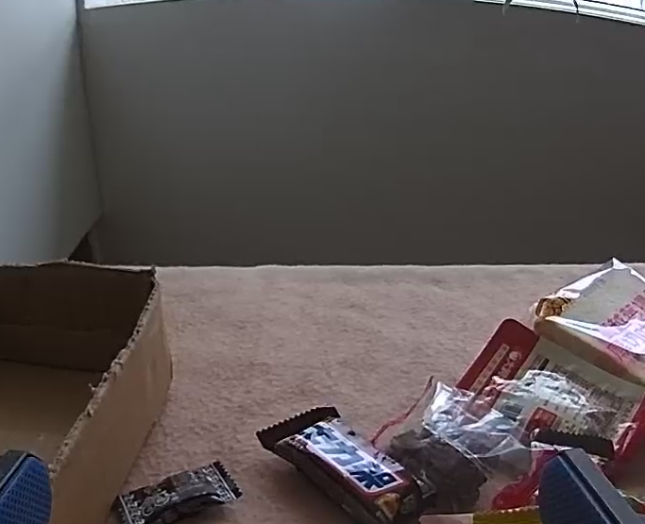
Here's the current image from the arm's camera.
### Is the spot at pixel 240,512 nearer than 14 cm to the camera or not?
Nope

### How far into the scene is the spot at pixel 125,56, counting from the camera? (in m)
0.752

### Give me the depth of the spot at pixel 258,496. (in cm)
24.0

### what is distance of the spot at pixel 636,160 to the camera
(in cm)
85.1

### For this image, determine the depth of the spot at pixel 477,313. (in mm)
373

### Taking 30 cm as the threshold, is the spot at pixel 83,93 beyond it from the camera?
Yep

